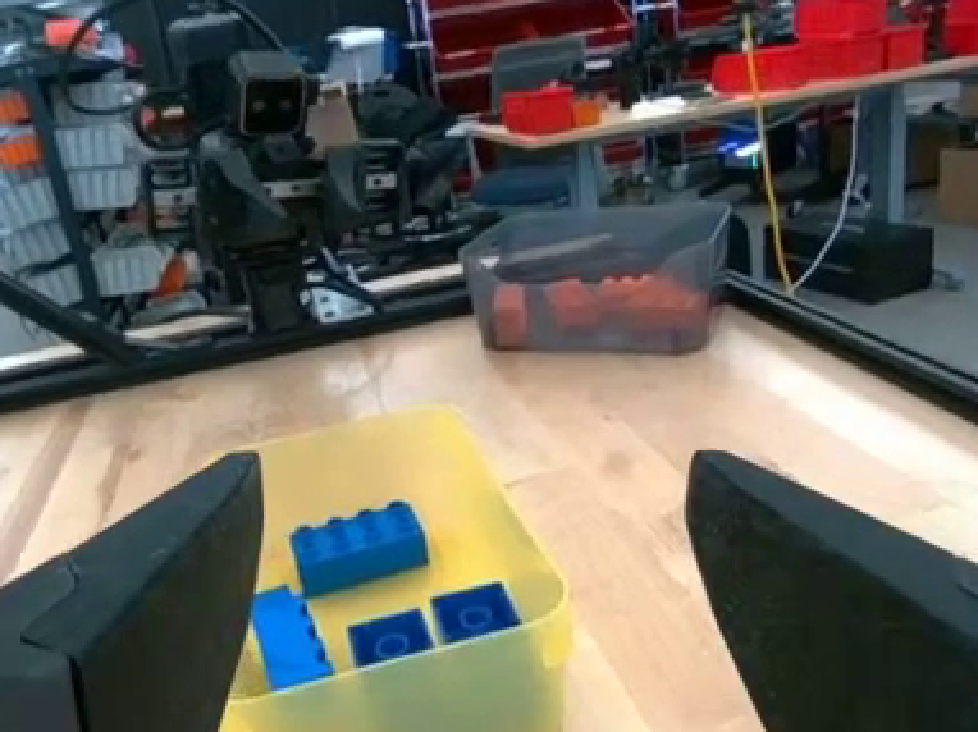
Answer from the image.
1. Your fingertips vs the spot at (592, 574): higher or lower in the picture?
Higher.
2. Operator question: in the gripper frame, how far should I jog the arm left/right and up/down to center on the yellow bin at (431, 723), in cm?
Right 0.1 centimetres, down 14.9 centimetres.
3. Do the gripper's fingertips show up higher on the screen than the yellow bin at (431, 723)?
Yes.
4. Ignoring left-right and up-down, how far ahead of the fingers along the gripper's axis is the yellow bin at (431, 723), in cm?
Approximately 10.7 centimetres.
